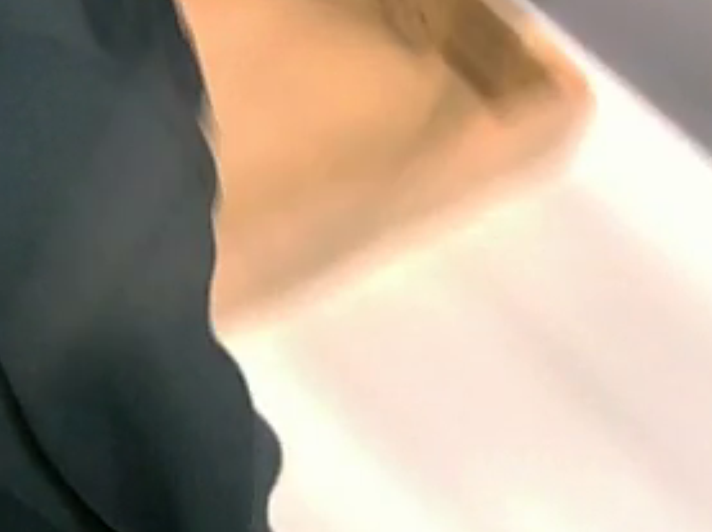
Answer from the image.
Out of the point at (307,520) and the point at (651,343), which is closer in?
point at (307,520)

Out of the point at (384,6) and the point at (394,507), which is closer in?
point at (394,507)

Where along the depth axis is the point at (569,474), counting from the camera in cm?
50.7

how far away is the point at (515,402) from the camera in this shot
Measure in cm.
52.7

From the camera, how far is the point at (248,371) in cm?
49.7

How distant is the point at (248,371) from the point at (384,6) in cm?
28.6

